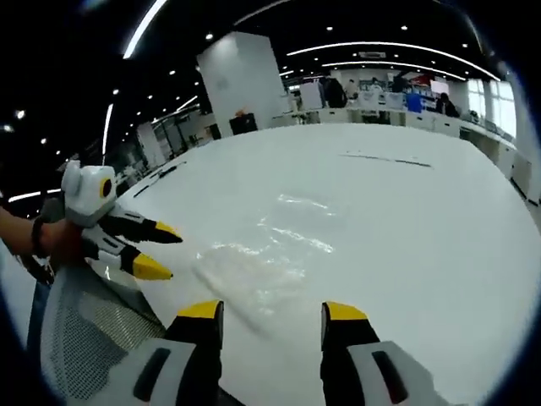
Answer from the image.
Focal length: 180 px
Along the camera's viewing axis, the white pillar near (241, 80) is 212 cm out.
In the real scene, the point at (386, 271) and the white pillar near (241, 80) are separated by 290 cm, point to point.
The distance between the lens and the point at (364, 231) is 23 cm.
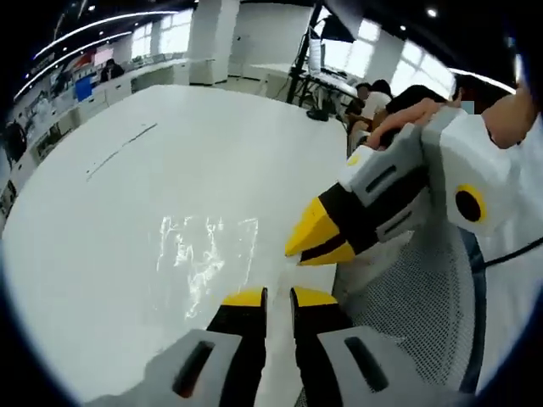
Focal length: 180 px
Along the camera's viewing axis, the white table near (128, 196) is 27 cm out.
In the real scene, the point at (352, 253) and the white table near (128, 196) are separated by 38 cm, point to point.
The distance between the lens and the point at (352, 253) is 14 cm.
